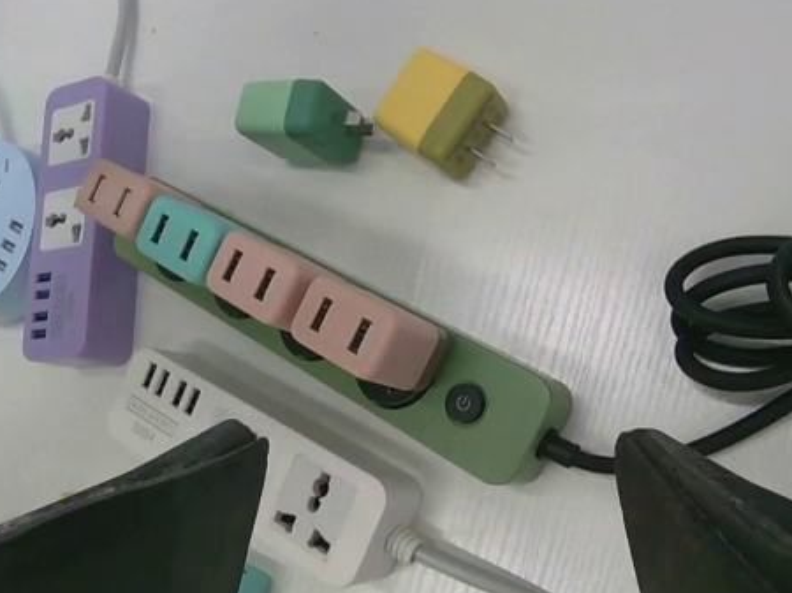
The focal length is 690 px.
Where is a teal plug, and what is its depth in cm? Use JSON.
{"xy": [296, 118], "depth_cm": 30.2}
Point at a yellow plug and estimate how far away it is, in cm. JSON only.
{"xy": [440, 109], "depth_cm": 29.0}
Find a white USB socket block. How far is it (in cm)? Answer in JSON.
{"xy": [335, 504], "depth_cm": 27.9}
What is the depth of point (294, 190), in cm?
34.9
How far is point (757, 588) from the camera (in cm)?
8.1
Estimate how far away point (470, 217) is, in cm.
30.7
